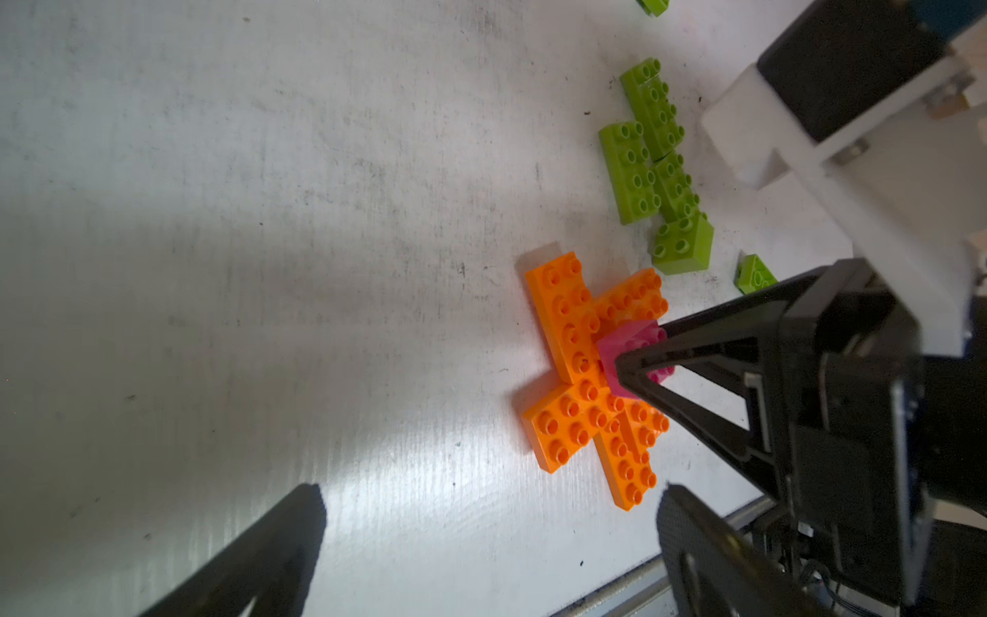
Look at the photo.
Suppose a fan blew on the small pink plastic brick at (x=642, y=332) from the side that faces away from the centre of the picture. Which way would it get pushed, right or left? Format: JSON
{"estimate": "left"}

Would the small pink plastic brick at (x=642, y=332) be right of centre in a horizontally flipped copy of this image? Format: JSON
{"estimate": "no"}

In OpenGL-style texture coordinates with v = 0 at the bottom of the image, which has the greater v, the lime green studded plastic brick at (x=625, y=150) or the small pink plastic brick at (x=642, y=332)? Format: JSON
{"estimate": "the lime green studded plastic brick"}

